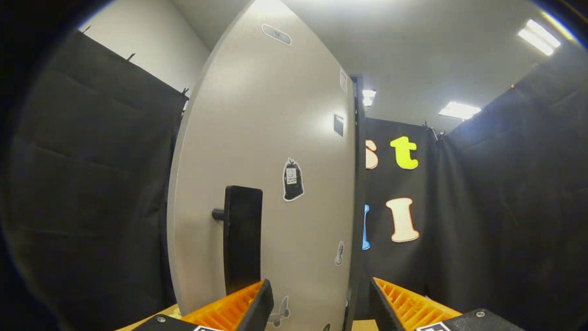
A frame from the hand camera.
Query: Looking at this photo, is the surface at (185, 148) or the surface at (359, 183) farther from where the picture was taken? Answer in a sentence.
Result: Between the surface at (185, 148) and the surface at (359, 183), the greater distance from the camera belongs to the surface at (359, 183).
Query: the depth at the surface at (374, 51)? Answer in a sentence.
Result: From where the picture was taken, the surface at (374, 51) is about 191.2 cm away.
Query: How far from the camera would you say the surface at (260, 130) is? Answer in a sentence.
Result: The image puts the surface at (260, 130) at a depth of 19.7 cm.
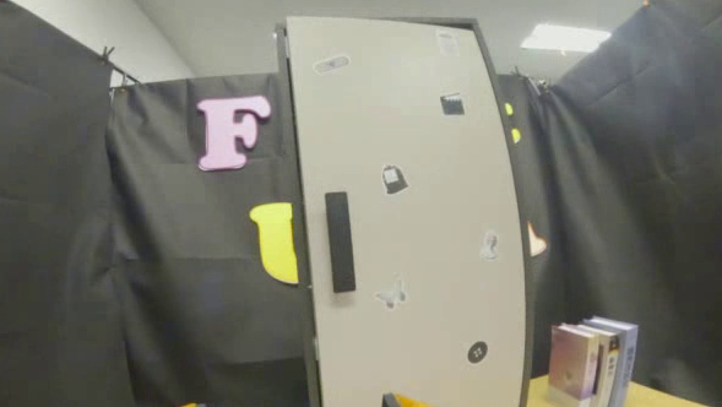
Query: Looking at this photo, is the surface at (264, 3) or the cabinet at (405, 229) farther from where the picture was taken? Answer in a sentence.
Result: Between the surface at (264, 3) and the cabinet at (405, 229), the greater distance from the camera belongs to the surface at (264, 3).
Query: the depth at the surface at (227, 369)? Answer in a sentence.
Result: From where the picture was taken, the surface at (227, 369) is about 110.3 cm away.
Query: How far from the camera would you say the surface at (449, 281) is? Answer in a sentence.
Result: The image puts the surface at (449, 281) at a depth of 59.1 cm.
